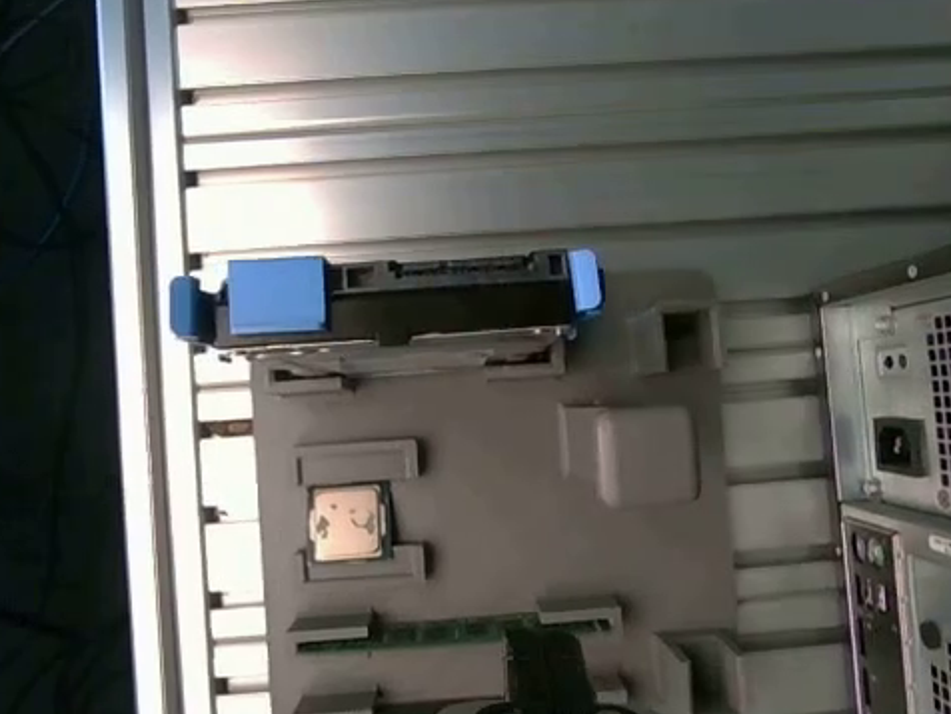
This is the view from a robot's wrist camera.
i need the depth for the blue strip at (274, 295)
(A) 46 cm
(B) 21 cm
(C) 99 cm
(B) 21 cm
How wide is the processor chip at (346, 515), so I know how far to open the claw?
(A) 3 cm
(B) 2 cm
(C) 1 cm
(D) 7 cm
(A) 3 cm
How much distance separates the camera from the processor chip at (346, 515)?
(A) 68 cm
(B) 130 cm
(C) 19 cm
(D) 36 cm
(D) 36 cm
